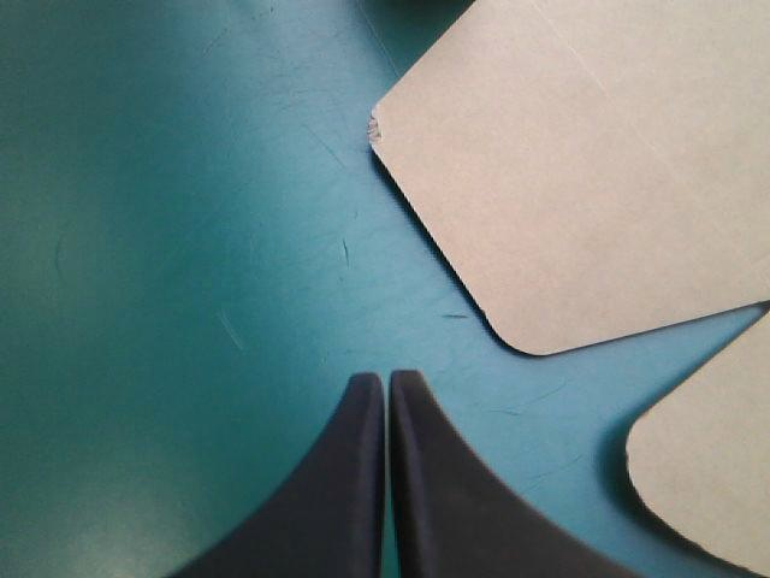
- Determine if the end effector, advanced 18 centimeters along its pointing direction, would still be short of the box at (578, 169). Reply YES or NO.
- NO
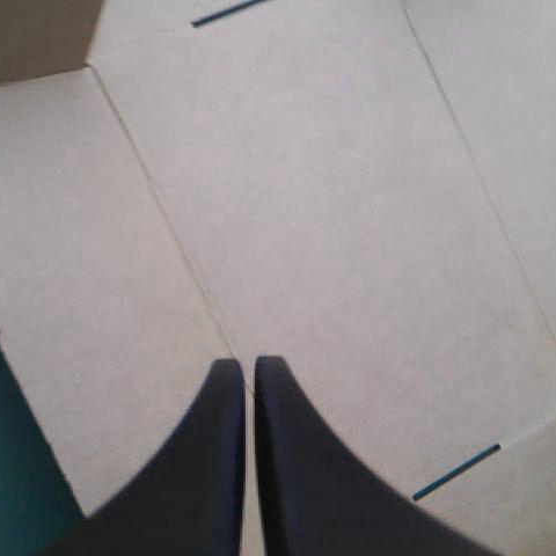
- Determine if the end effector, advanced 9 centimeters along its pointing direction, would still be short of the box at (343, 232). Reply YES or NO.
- YES
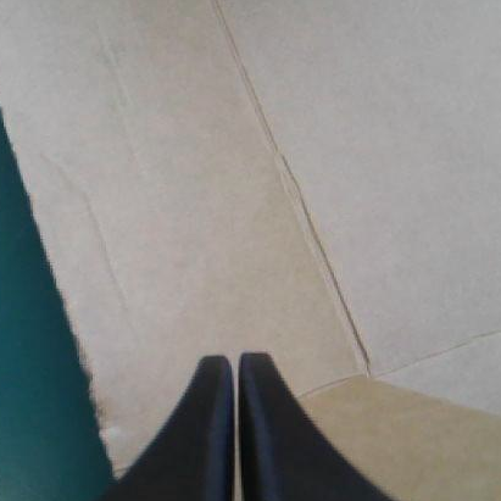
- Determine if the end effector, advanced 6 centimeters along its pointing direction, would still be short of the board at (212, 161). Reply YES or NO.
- YES
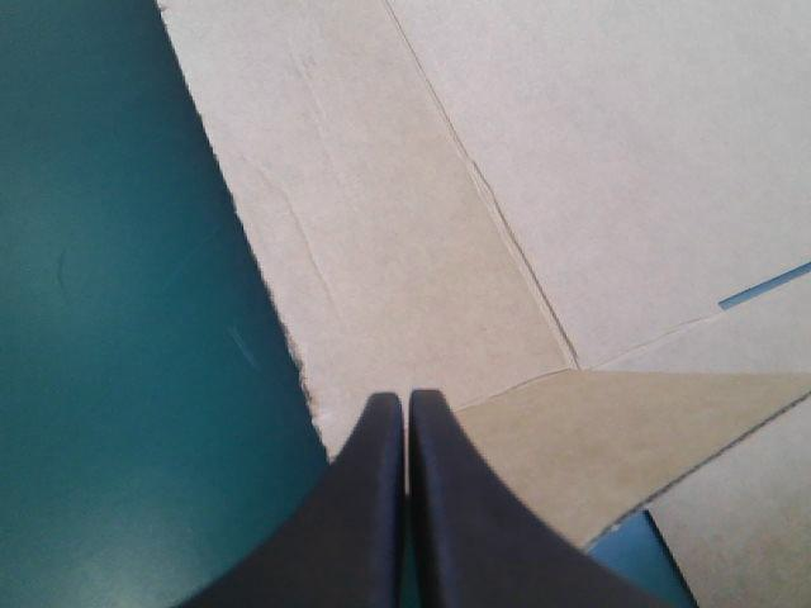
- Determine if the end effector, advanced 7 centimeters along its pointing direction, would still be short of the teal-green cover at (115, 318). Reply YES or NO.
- YES
